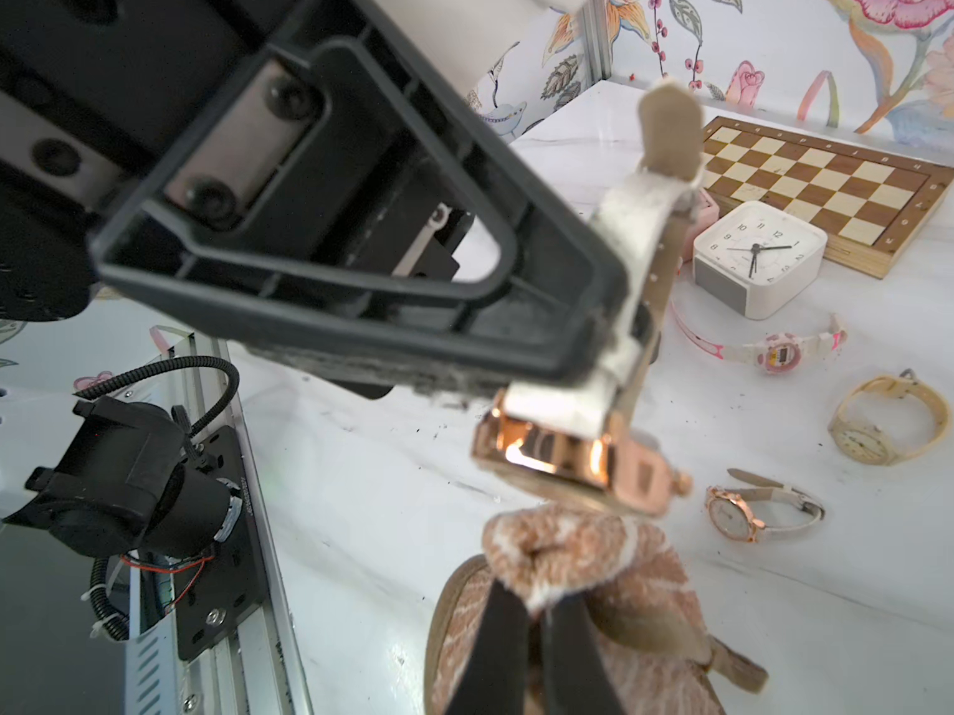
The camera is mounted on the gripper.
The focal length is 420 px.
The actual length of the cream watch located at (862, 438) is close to 7.8cm.
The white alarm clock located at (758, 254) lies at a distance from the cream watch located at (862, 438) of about 15.9cm.
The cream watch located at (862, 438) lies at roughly 28.8cm from the camera.
